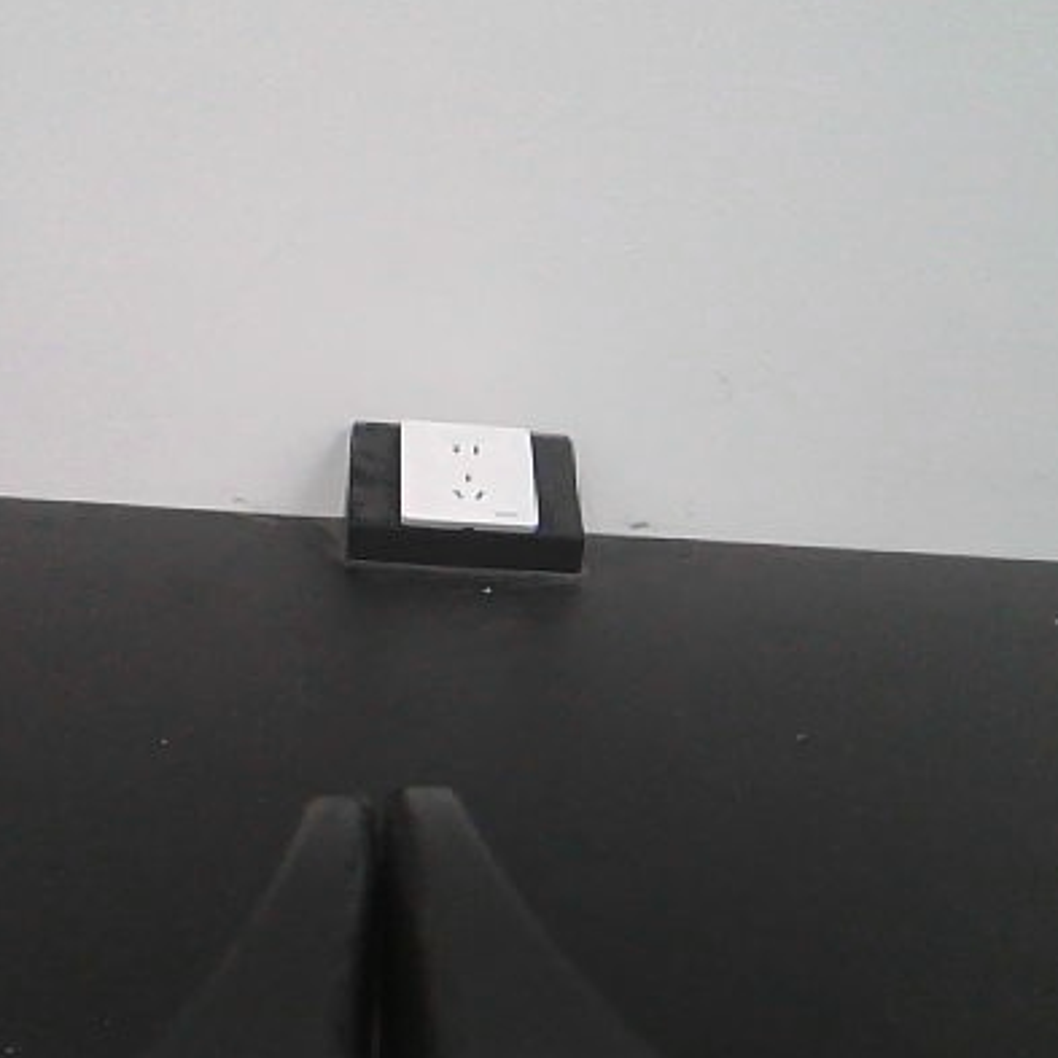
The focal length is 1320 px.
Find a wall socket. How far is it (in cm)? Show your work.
Pixel: (467, 472)
Endpoints: (402, 473), (534, 479)
Size in the image = √((534 - 402)² + (479 - 473)²) = 132 px
True size ≈ 8.4 cm
Distance = focal length · true size / size in the image = 1320 · 8.4 / 132 = 84.0 cm
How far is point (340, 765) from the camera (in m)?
0.565
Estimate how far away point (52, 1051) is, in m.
0.386
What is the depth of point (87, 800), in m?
0.522
